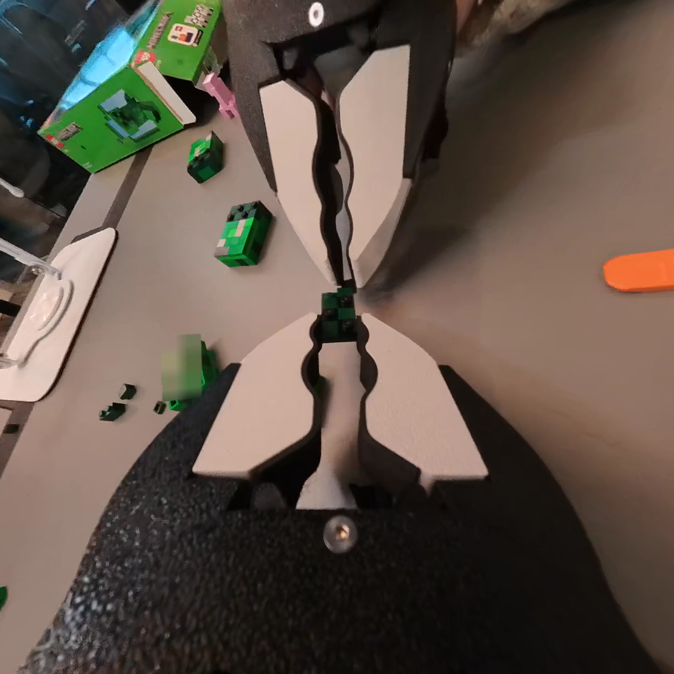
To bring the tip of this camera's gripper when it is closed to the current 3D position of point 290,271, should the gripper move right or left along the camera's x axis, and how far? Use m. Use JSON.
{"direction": "left", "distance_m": 0.034}

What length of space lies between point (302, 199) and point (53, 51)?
4.103 meters

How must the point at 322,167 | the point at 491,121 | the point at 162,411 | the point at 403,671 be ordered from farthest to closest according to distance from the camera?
1. the point at 162,411
2. the point at 491,121
3. the point at 322,167
4. the point at 403,671

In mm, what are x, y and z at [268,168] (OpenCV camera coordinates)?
(-33, -81, 137)

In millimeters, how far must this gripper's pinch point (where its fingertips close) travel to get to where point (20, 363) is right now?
426

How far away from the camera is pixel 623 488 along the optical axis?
9.7 centimetres

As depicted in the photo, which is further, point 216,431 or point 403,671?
point 216,431

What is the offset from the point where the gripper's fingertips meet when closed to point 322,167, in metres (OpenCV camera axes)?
(-0.007, -0.072, -0.009)

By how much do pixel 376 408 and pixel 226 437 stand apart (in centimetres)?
4.0

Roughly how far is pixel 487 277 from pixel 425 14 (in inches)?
4.02

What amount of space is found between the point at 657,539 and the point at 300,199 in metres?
0.183

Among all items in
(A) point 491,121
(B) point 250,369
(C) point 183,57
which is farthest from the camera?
(C) point 183,57

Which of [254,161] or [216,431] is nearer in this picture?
[216,431]

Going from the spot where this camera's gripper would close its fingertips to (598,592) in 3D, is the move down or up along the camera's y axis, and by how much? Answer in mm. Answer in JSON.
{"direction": "down", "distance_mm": 51}

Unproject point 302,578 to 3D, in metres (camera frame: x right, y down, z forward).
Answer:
(-0.005, 0.038, 0.044)

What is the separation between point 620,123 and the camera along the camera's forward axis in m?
0.139

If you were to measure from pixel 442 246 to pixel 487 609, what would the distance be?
154 millimetres

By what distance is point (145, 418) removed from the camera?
0.219 meters

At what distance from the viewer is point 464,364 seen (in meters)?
0.133

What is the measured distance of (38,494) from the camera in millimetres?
246

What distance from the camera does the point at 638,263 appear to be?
0.112 metres

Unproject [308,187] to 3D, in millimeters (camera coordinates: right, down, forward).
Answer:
(-13, -70, 133)

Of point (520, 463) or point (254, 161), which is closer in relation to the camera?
point (520, 463)

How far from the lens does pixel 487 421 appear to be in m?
0.075

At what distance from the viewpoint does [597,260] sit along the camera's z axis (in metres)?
0.124

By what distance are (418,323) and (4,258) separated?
4298mm

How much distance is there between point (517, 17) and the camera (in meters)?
0.162
